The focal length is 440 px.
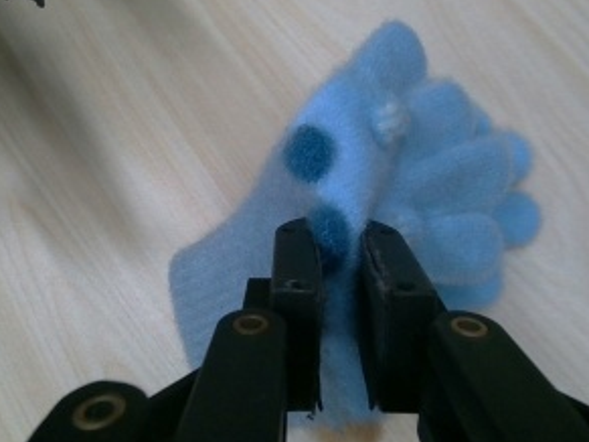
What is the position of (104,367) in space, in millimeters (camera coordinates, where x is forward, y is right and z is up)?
(175, -76, -59)

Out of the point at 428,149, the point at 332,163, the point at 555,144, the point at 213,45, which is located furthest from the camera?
the point at 213,45

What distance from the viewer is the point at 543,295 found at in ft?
0.533

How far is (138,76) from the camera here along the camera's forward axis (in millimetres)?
194

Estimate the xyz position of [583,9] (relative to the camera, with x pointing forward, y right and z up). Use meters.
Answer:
(0.177, 0.116, 0.085)

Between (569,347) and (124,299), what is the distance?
0.171 meters

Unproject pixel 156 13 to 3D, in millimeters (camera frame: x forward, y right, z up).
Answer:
(198, -62, 94)

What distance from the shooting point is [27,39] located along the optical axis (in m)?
0.203

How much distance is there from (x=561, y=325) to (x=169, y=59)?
191mm

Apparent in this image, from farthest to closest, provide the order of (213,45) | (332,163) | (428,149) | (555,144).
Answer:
(213,45) → (555,144) → (428,149) → (332,163)

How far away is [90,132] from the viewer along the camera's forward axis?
192 mm

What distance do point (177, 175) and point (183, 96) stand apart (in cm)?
3.5

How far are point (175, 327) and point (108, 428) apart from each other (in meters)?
0.128

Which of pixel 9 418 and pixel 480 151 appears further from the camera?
pixel 9 418

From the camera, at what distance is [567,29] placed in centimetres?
17.6

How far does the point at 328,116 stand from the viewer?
0.087m

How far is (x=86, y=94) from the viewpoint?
0.640 ft

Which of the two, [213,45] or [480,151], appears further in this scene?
[213,45]

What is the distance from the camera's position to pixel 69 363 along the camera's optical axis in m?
0.177

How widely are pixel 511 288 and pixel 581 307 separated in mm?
25

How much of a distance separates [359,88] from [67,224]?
0.149 metres

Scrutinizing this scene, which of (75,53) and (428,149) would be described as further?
(75,53)

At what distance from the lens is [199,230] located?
18.0 centimetres
